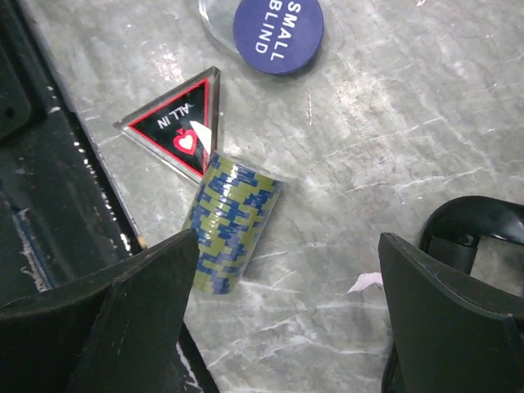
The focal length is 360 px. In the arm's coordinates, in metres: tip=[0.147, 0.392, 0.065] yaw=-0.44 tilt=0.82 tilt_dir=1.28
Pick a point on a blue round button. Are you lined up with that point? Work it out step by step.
Blue round button: at (277, 24)
Going straight down, the gripper lands at: (306, 221)
Offset right in the picture: about -0.012 m
Offset up in the picture: about 0.104 m
Picture right, in the arm's axes = (cos(yaw), sin(yaw)) = (cos(-0.44), sin(-0.44)) = (0.905, -0.426)
Picture up, in the arm's axes = (-sin(yaw), cos(yaw)) = (0.426, 0.905)
Move = offset right * picture right + offset up * picture up = -0.012 * (0.905, -0.426) + 0.104 * (0.426, 0.905) = (0.033, 0.099) m
New position = tip + move = (0.147, 0.392) + (0.033, 0.099) = (0.180, 0.491) m
Distance to move = sqrt(0.033^2 + 0.099^2) = 0.104 m
Lined up (within 0.02 m)? 0.104 >= 0.02, so no
